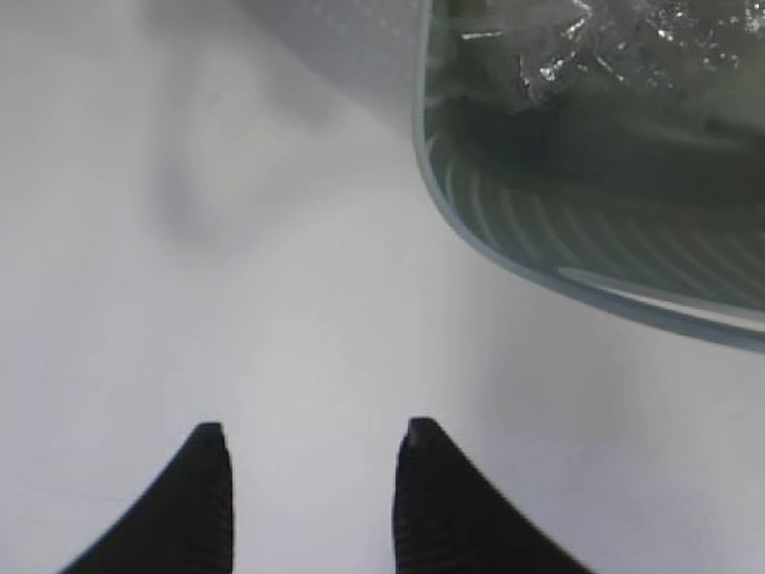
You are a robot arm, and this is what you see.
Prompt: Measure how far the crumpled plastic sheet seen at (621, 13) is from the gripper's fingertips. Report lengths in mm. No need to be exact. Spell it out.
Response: One hundred fifty-four millimetres.

